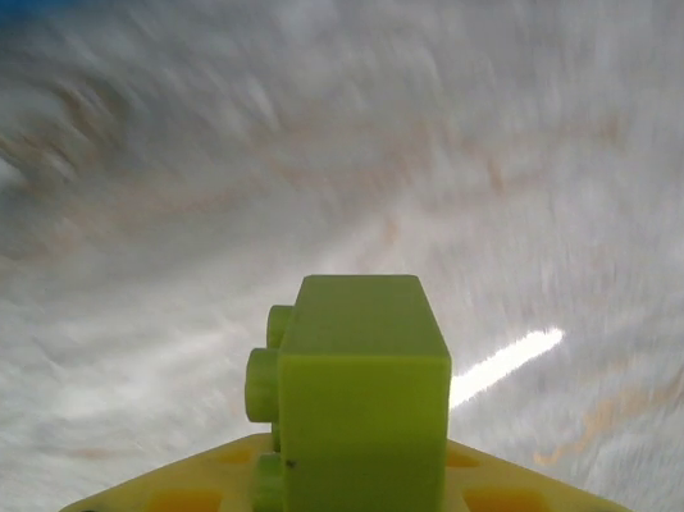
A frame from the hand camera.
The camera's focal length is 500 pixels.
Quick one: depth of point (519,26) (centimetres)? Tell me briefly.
Measured from the camera, point (519,26) is 19.6 centimetres away.
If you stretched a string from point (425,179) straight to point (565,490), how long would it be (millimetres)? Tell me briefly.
The 3D distance between point (425,179) and point (565,490) comes to 143 millimetres.
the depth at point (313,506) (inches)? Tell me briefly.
Along the camera's viewing axis, point (313,506) is 2.5 inches out.
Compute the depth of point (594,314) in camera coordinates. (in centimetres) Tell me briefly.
The estimated depth of point (594,314) from the camera is 20.5 centimetres.
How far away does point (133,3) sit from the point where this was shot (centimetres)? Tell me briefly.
In this image, the depth of point (133,3) is roughly 18.2 centimetres.
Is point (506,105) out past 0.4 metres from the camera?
No.
